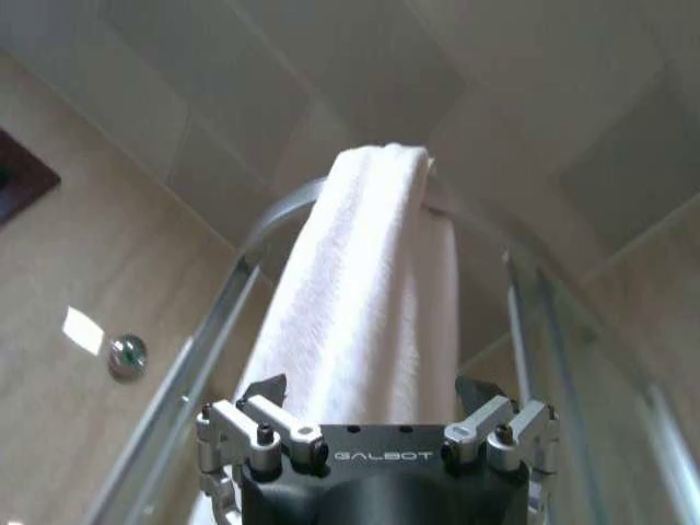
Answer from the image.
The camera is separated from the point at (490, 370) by 44.4 inches.
